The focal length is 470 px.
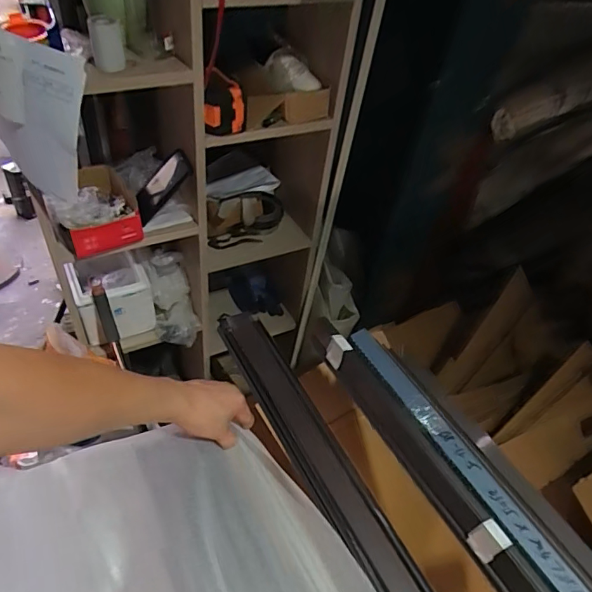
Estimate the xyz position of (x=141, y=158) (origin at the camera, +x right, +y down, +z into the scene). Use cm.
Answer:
(-35.0, -30.4, 109.3)

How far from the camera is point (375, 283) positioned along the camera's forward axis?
1.409 m

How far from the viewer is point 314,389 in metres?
1.049

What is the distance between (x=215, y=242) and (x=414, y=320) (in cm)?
68.3

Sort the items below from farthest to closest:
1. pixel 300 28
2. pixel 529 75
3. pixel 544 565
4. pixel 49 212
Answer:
pixel 529 75 > pixel 300 28 > pixel 49 212 > pixel 544 565

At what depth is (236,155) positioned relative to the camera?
47.07 inches

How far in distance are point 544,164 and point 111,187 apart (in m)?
1.489

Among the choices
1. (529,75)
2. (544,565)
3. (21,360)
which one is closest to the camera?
(21,360)

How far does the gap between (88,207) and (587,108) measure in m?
1.664

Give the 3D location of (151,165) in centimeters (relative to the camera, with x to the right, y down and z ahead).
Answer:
(-31.6, -27.8, 105.3)

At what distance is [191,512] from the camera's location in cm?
53.7

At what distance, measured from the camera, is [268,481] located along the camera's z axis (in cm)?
60.4

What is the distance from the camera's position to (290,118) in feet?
3.285

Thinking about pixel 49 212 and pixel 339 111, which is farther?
pixel 339 111

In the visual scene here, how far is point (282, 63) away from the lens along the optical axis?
1.016m

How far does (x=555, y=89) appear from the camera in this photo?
1.597 m

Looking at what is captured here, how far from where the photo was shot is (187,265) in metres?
1.209

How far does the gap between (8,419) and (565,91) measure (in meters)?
1.804

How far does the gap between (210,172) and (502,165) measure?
1077 millimetres

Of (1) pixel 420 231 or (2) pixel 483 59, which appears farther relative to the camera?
(1) pixel 420 231

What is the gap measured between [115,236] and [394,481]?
857mm

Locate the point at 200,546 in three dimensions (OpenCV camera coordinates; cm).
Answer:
(-11.0, 28.8, 51.2)
